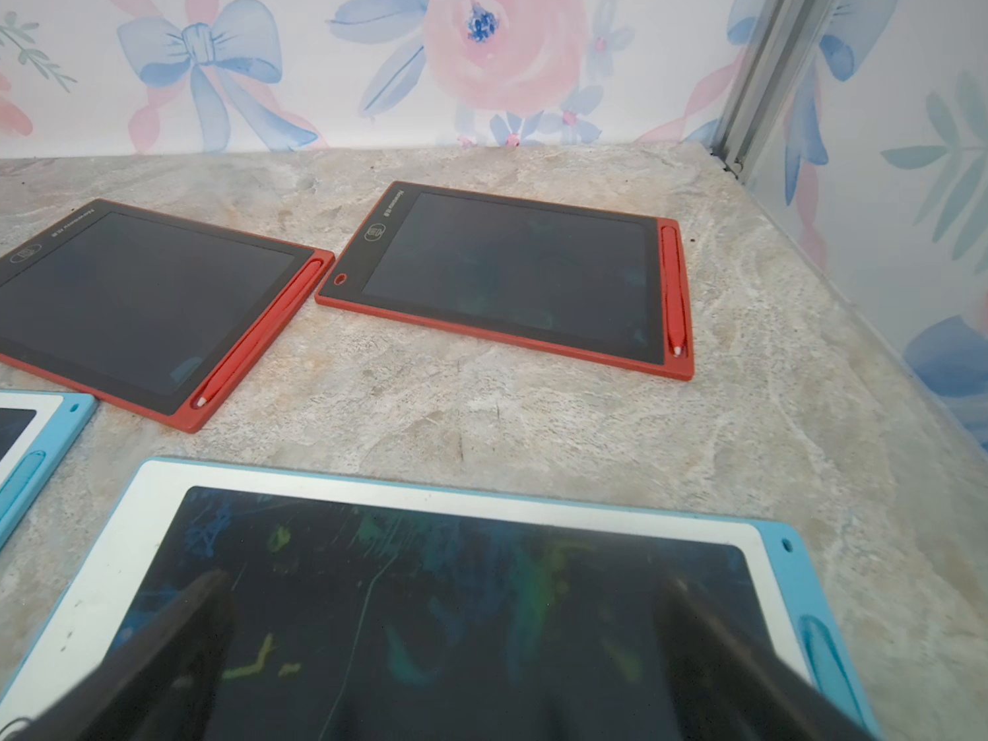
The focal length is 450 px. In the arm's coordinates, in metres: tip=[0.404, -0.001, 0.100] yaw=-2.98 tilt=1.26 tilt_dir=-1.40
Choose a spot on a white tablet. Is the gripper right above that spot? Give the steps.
White tablet: pixel (434, 610)
Going straight down, the gripper lands at: (459, 688)
Gap right in the picture ≈ -0.009 m
Gap up in the picture ≈ 0.023 m
Picture right, in the arm's axes = (cos(yaw), sin(yaw)) = (cos(-2.98), sin(-2.98)) = (-0.987, -0.161)
Picture up, in the arm's axes = (-sin(yaw), cos(yaw)) = (0.161, -0.987)
Move = gap right × picture right + gap up × picture up = -0.009 × (-0.987, -0.161) + 0.023 × (0.161, -0.987) = (0.013, -0.021) m
New position = tip + move = (0.404, -0.001) + (0.013, -0.021) = (0.417, -0.022) m
Distance to move = √(0.013² + (-0.021)²) = 0.025 m
Lined up (within 0.02 m)? 0.025 ≥ 0.02, so no
